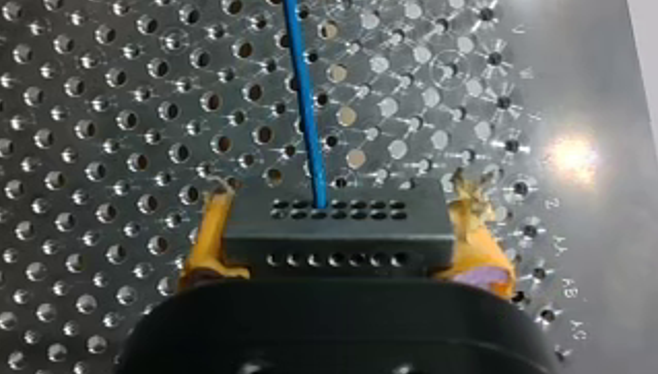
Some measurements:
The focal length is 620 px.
Q1. Distance of the surface at (x=110, y=193) from the lens? No need to be exact. Write numbers in words.
A1. twenty-nine centimetres

Q2. Checking: how far is the connector near (x=335, y=232) from the surface at (x=110, y=193)? No need to be exact. Write numbers in words.
A2. twenty-one centimetres

Q3. How far off is the surface at (x=586, y=91) from whoever took this picture? No need to be exact. Write numbers in words.
A3. twenty-eight centimetres

Q4. What's nearer the camera in this picture, the surface at (x=312, y=29) or the connector near (x=335, y=232)?
A4. the connector near (x=335, y=232)

Q5. How far does the surface at (x=570, y=151) lie from the point of view of this shot? No need to be exact. Write numbers in words.
A5. twenty-eight centimetres

Q6. what depth is the surface at (x=473, y=85) at
No need to be exact. Write numbers in words.
A6. twenty-eight centimetres

